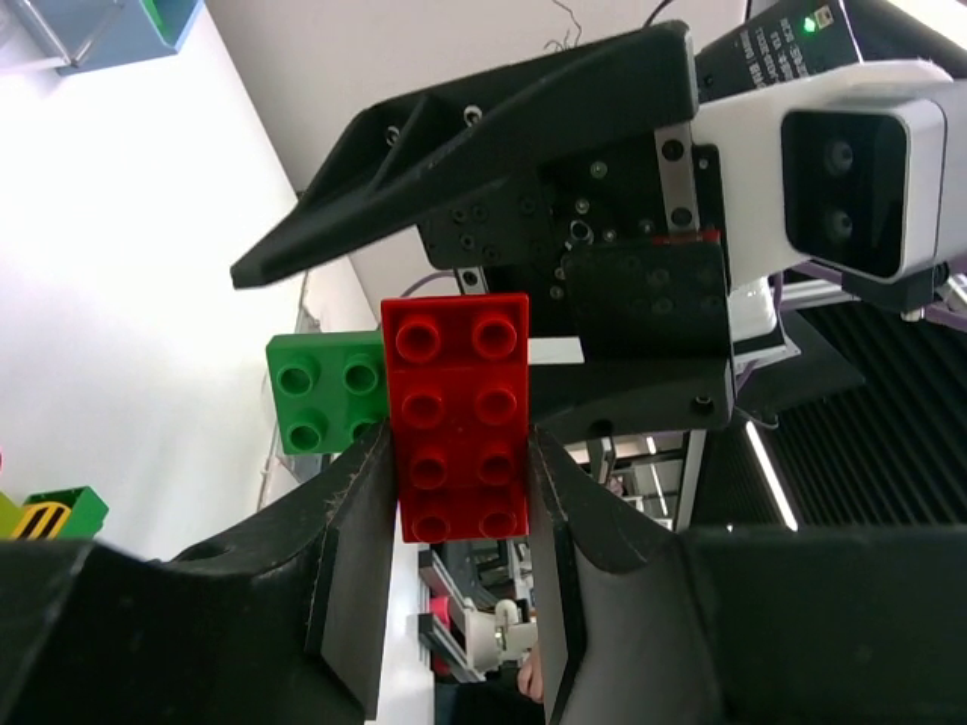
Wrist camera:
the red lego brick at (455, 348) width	3.2 cm
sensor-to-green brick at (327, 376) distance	14.9 cm
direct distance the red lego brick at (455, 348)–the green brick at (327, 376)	3.7 cm
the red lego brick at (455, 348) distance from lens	13.4 cm
